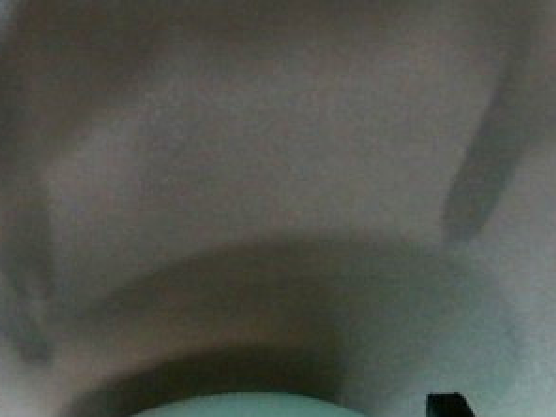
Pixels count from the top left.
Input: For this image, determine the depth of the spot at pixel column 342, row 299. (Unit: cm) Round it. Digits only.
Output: 18
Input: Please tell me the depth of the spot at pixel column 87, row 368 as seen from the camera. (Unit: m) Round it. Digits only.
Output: 0.19
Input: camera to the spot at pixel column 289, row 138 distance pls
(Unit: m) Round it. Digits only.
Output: 0.14
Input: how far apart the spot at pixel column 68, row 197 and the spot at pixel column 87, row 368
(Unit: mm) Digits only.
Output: 62
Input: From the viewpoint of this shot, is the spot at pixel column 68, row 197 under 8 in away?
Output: yes
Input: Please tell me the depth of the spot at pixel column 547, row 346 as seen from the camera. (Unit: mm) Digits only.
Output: 212
